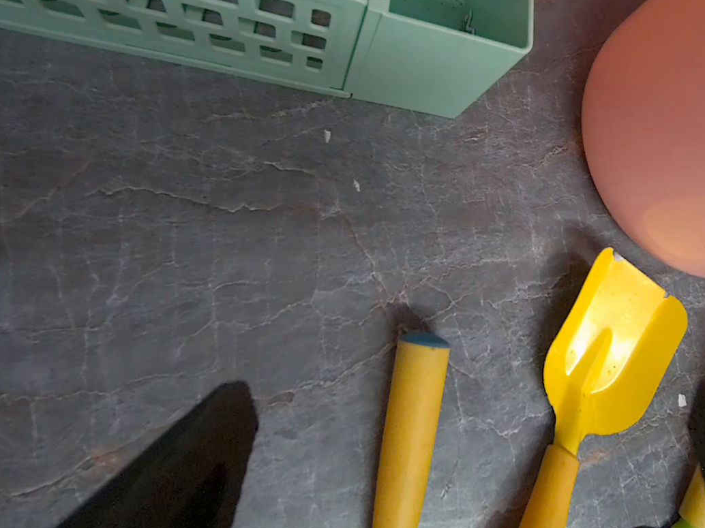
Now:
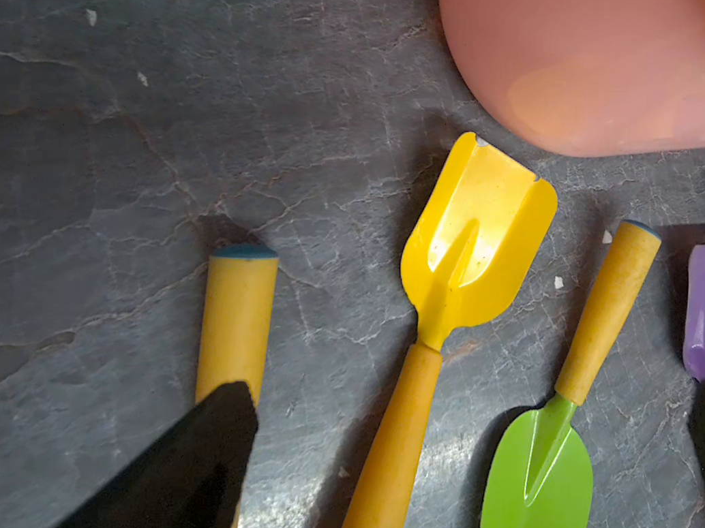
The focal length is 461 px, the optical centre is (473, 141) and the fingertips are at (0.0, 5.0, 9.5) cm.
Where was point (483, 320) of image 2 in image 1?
[613, 430]
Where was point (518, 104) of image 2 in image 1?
[650, 224]
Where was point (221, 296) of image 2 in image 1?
[405, 378]
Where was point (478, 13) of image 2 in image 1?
[624, 149]
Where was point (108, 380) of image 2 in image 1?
[312, 439]
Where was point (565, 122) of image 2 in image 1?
[693, 246]
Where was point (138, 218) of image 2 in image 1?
[344, 300]
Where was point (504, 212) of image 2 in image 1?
[635, 325]
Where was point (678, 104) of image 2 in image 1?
out of view
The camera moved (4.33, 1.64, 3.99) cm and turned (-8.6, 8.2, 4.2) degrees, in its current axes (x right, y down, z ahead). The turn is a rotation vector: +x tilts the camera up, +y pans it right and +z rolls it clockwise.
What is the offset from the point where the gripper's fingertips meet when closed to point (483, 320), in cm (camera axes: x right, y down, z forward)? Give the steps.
Match in image 1: (613, 430)
Lens distortion: small
Without the rotation = (613, 430) rotated by (8.6, -8.2, -4.2) degrees = (552, 326)
Parallax in x = 552 - 483 = 69 px
Pixels from centre = 552 - 473 = 79 px
Depth = (focal length · move right - pixels from centre · move ahead) / parallax = (461 · 4.33 - 79 · 3.99) / 69 = (1996.13 - 315.21) / 69 = 1680.92 / 69 = 24.4 cm
Right of the camera ≈ 0.5 cm
Down from the camera ≈ 8.9 cm
From the fingertips = (right, down, depth) - fingertips = (0.5, 8.9, 24.4) - (0.0, 5.0, 9.5) = (0.5, 3.9, 14.9) cm
Would the fingertips close on that exact spot? no
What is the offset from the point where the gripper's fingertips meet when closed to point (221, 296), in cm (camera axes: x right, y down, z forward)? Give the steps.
Match in image 1: (405, 378)
Lens distortion: small
Without the rotation = (405, 378) rotated by (8.6, -8.2, -4.2) degrees = (357, 308)
Parallax in x = 357 - 221 = 136 px
Pixels from centre = 357 - 473 = -116 px
Depth = (focal length · move right - pixels from centre · move ahead) / parallax = (461 · 4.33 - (-116) · 3.99) / 136 = (1996.13 - (-462.84)) / 136 = 2458.97 / 136 = 18.1 cm
Right of the camera ≈ -9.9 cm
Down from the camera ≈ 5.7 cm
From the fingertips = (right, down, depth) - fingertips = (-9.9, 5.7, 18.1) - (0.0, 5.0, 9.5) = (-9.9, 0.7, 8.6) cm
Would the fingertips close on that exact spot? no
